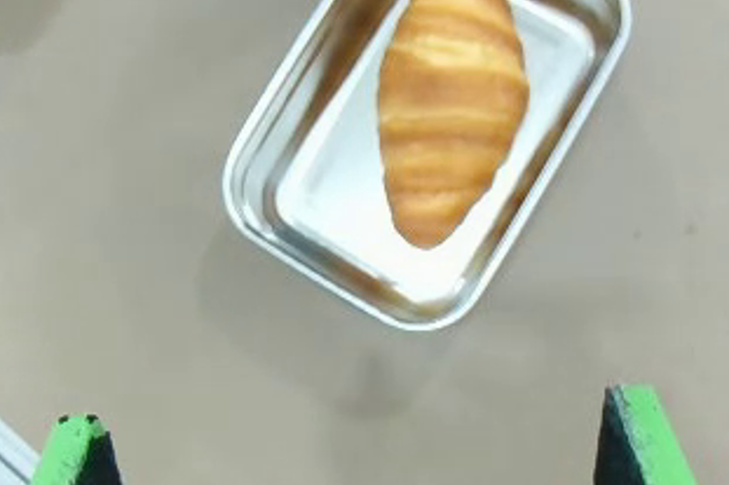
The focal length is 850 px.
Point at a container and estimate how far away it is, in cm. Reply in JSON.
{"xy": [303, 176], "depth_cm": 42.9}
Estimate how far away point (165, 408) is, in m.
0.434
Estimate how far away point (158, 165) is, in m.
0.448
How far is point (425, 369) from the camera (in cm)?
41.1
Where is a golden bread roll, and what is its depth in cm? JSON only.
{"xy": [453, 90], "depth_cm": 37.2}
